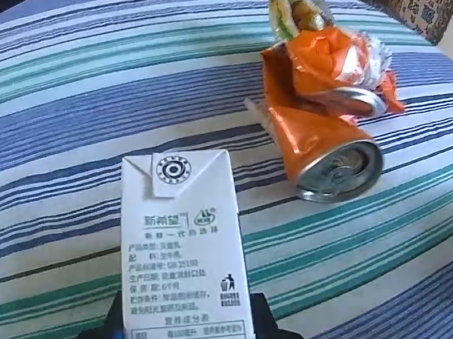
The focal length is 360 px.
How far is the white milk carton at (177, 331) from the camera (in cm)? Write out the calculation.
True span ≈ 3.8 cm
Edge pixels: (125, 336), (252, 326)
Apparent span = √((252 - 125)² + (336 - 326)²) = 127 px
Distance = focal length · true span / apparent span = 360 · 3.8 / 127 = 10.8 cm
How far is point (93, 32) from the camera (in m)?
0.27
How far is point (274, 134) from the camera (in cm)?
19.5
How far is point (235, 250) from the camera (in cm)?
11.2
